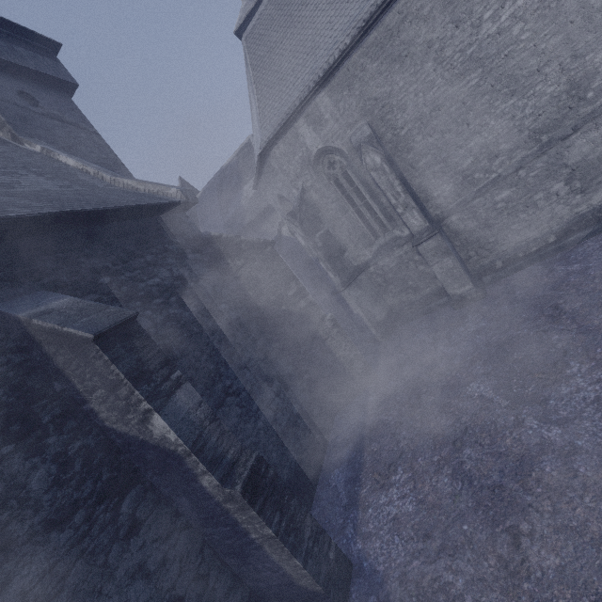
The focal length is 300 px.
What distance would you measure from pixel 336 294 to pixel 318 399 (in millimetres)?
3812

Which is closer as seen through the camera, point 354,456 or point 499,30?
point 354,456

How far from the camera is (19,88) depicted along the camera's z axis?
910cm

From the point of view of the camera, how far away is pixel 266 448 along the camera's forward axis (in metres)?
5.95

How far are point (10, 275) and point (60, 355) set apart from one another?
61.1 inches

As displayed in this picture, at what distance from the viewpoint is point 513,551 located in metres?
3.37

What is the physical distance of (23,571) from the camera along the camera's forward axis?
291 cm

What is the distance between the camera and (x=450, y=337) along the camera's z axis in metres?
7.88

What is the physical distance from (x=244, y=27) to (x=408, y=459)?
20546mm

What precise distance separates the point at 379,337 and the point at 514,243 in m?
4.78

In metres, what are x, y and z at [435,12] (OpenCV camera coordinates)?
(3.24, -6.97, 7.28)

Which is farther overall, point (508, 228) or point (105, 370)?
point (508, 228)

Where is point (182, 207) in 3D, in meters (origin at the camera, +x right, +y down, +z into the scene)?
(-2.98, -2.34, 7.54)

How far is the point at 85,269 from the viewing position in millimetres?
5051

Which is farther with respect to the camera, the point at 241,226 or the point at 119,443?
the point at 241,226

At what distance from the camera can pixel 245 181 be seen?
58.0 ft

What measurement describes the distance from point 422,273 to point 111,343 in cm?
905

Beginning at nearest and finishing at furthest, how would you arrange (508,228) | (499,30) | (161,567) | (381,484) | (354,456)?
(161,567)
(381,484)
(354,456)
(499,30)
(508,228)

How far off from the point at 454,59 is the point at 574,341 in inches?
282

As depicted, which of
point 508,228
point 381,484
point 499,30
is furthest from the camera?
point 508,228

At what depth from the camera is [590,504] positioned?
3.27 metres

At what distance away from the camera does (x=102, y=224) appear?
5828 millimetres

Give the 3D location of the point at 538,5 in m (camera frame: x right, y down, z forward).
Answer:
(5.19, -6.46, 6.57)
